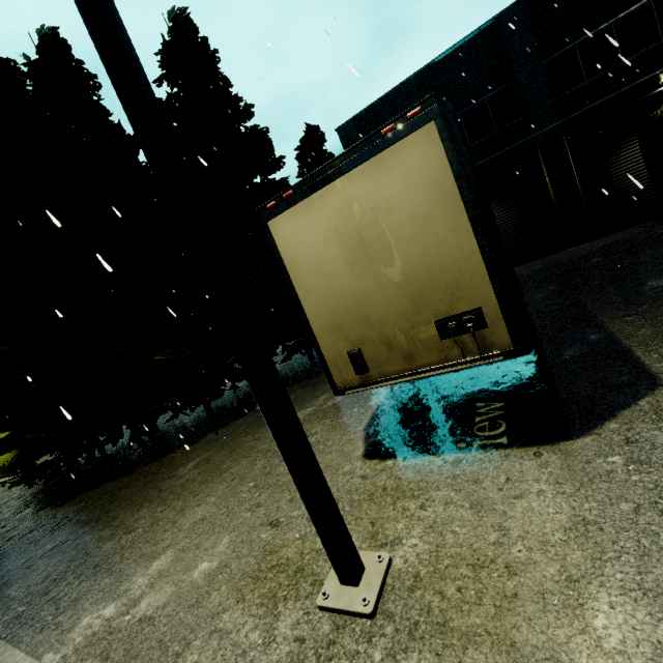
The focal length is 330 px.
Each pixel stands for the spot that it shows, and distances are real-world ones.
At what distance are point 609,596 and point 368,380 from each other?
2593 millimetres

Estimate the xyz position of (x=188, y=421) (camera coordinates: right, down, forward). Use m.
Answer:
(-5.21, 3.26, 12.05)

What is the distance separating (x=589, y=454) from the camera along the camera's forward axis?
10.3 ft

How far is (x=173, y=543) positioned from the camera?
4574 millimetres

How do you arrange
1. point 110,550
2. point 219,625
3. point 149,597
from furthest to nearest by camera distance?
point 110,550 > point 149,597 > point 219,625

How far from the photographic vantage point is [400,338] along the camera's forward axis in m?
3.72

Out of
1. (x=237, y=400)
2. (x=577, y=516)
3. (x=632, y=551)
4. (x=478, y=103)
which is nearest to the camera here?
(x=632, y=551)

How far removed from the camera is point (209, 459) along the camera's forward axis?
7.23 metres

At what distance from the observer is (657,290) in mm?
6285

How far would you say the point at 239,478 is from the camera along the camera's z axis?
5723 mm

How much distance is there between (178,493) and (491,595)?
5.62m

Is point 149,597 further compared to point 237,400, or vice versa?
point 237,400

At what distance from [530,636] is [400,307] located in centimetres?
269

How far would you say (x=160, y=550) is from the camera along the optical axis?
14.9ft

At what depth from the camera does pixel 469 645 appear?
6.80ft

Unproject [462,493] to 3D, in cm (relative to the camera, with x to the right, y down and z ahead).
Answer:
(131, 162, 332)

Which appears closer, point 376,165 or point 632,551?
point 632,551

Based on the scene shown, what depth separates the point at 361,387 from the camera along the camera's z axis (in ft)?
13.5

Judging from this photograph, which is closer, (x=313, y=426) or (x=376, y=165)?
(x=376, y=165)

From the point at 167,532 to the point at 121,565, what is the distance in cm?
62

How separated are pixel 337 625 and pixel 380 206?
12.0ft

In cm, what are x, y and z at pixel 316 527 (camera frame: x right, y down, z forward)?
(-12, 160, 271)

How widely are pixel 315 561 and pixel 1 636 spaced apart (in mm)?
4307
